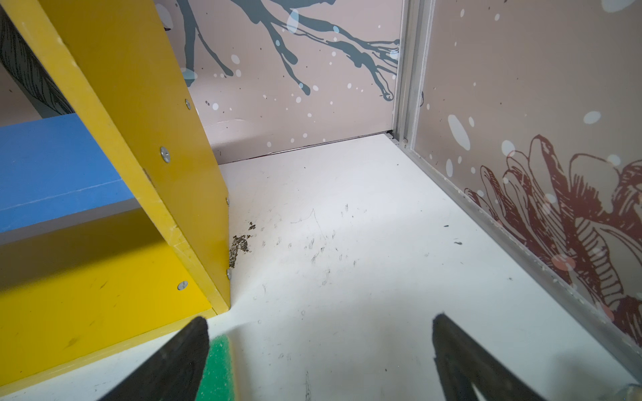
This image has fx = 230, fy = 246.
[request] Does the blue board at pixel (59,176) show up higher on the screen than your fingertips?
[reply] yes
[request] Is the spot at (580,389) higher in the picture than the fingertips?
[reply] no
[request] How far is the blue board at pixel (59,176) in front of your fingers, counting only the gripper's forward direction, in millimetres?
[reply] 67
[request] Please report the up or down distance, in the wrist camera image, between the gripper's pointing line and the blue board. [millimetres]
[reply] 37 up
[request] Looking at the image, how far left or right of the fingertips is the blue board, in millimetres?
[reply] 156 to the left
